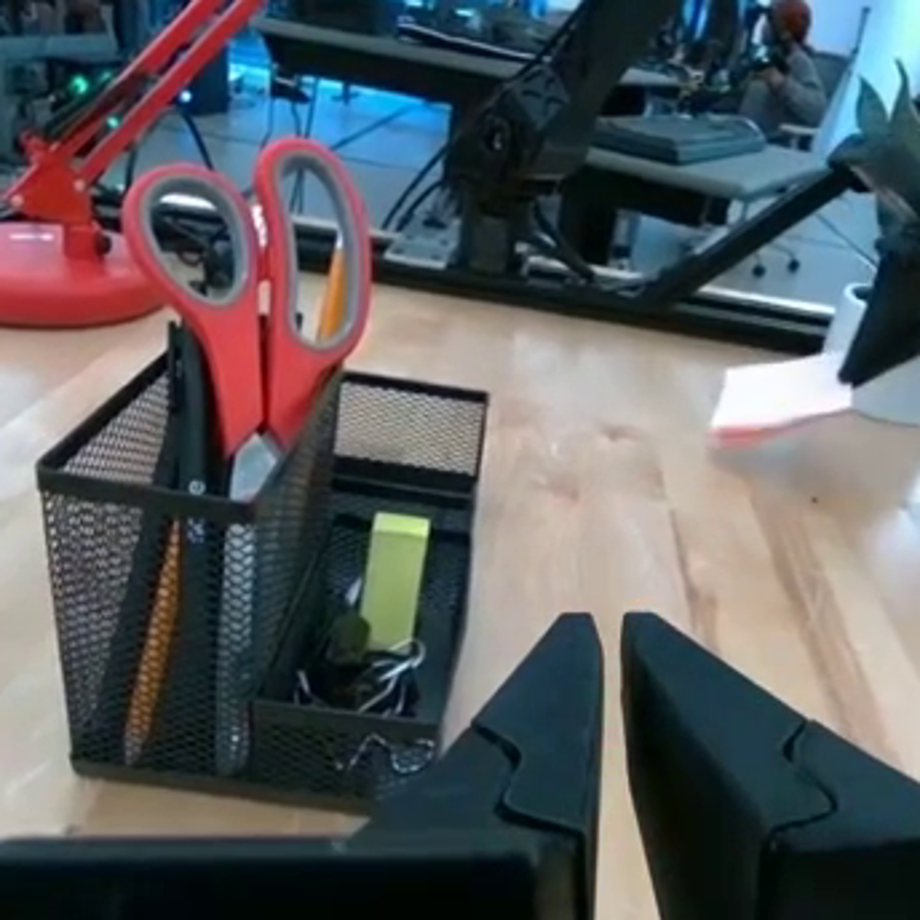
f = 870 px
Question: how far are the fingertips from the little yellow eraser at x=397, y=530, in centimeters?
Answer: 20.8 centimeters.

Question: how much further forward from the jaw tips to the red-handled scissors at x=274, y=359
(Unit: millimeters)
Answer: 161 millimeters.

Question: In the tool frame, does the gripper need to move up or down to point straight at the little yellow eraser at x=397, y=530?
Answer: Down.

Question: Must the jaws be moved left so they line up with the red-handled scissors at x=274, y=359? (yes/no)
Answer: Yes.

